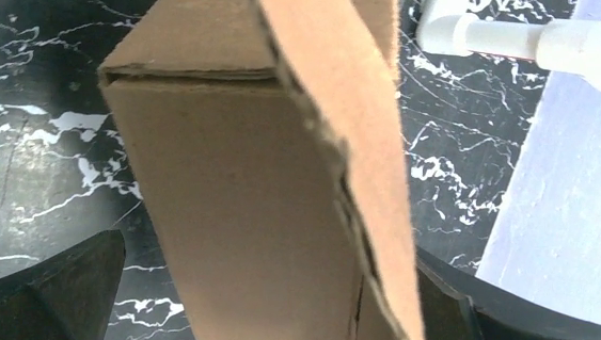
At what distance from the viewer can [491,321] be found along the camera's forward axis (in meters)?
0.076

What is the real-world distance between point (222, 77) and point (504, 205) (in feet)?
1.951

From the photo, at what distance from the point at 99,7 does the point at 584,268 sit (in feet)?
1.834

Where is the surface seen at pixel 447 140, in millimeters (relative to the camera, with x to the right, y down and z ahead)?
(153, -31, 496)

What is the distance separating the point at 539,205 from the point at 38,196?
1.803 ft

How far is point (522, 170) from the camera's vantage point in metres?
0.601

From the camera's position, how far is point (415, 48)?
42.5cm

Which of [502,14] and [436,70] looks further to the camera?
[502,14]

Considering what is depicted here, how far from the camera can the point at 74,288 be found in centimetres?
10.7

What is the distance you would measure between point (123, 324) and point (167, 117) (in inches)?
10.94

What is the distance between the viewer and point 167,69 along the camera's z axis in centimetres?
8.9

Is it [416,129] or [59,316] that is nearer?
[59,316]

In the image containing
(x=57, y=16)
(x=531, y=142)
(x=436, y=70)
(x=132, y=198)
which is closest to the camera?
(x=57, y=16)

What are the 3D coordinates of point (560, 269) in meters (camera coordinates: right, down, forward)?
(0.306, 0.117, 0.558)

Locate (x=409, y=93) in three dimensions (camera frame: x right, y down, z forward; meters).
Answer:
(0.100, -0.071, 0.438)

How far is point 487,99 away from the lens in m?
0.517

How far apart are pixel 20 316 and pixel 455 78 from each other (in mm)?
457

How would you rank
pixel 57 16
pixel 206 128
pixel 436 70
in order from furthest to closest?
pixel 436 70, pixel 57 16, pixel 206 128

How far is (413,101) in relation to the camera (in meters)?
0.445

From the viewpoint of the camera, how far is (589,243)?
54.0cm

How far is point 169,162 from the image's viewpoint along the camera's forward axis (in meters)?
0.105

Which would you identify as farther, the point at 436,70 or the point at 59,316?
the point at 436,70

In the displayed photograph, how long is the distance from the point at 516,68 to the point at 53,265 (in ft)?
1.779
